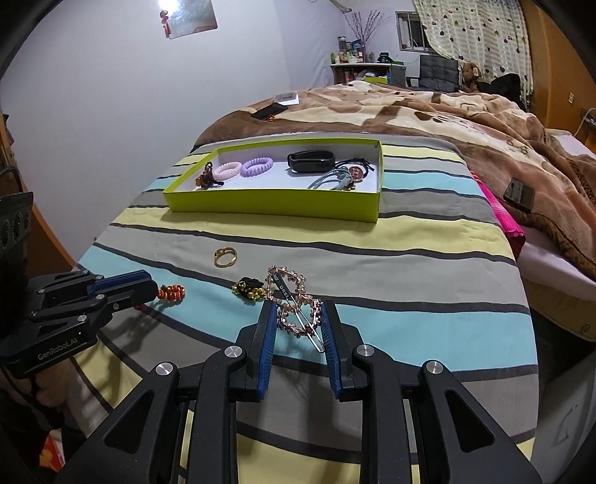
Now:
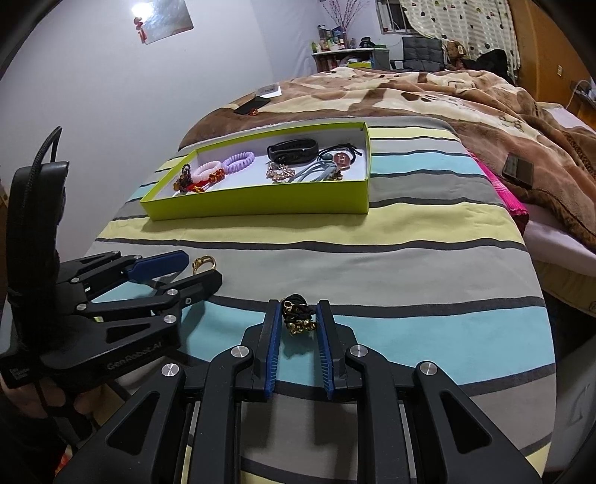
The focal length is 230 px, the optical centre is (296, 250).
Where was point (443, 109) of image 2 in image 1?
[453, 130]
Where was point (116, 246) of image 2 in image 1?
[133, 232]
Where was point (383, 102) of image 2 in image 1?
[397, 120]
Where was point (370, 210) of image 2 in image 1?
[378, 220]
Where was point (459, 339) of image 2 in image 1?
[448, 333]
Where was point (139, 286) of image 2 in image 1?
[158, 270]
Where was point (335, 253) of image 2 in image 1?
[345, 254]
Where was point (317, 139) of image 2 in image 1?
[334, 152]
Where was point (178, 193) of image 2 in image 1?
[199, 188]
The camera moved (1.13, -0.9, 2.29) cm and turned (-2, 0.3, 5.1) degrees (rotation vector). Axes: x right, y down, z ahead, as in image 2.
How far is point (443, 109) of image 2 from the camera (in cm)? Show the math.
In image 1: (453, 130)
Lens distortion: too large to triangulate
Estimated depth ~ 49.0 cm
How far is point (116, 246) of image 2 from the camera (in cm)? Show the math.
In image 1: (133, 232)
Lens distortion: too large to triangulate
Estimated depth ~ 25.6 cm
